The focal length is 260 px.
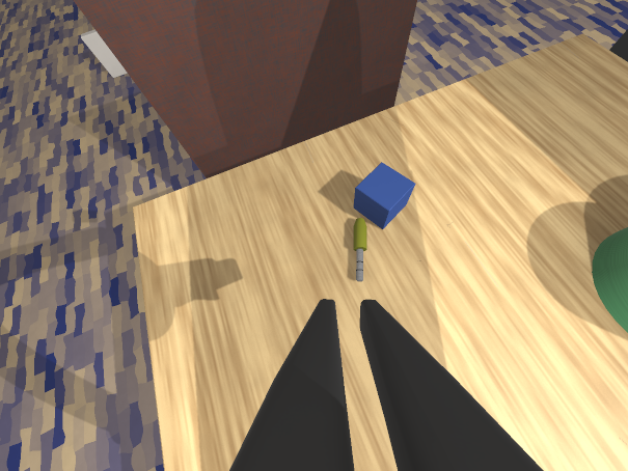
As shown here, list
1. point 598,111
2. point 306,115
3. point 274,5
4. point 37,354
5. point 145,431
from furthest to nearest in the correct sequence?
1. point 37,354
2. point 145,431
3. point 306,115
4. point 274,5
5. point 598,111

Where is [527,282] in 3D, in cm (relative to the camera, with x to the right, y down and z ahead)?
(18.0, 4.0, 22.7)

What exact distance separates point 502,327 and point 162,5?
2.101 feet

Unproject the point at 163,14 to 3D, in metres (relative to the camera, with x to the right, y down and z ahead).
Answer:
(-0.252, -0.371, 0.441)

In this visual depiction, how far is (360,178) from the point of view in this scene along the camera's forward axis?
0.934 feet

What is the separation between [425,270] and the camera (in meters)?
0.238

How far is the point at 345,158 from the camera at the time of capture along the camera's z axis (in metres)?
0.298

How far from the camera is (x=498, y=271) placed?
0.763ft

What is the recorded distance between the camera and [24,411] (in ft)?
2.924

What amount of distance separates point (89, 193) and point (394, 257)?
157.2 centimetres

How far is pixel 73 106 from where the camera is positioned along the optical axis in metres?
1.566

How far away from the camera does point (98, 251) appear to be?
1132 millimetres

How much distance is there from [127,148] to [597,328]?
5.761 ft

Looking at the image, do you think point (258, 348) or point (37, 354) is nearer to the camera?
point (258, 348)

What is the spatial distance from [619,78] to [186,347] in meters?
0.543

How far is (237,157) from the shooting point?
2.493ft
